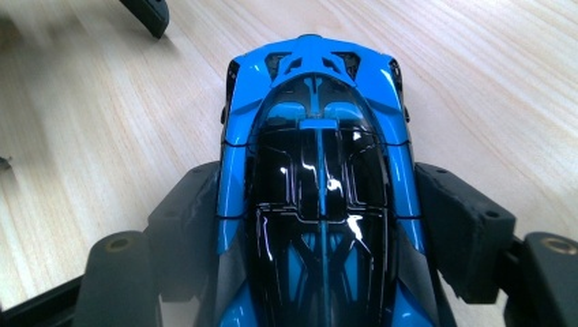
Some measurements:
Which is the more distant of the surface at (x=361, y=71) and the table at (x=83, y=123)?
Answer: The table at (x=83, y=123).
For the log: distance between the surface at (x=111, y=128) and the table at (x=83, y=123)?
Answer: Roughly 1.5 centimeters in a straight line.
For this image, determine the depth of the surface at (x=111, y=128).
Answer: The depth is 13.6 centimeters.
